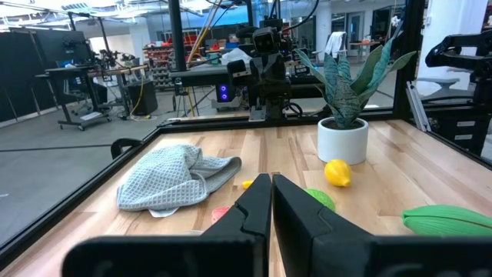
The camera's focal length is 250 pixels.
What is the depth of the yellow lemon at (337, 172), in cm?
42.3
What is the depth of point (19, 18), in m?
3.79
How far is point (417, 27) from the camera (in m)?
0.61
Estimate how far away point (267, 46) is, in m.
0.56
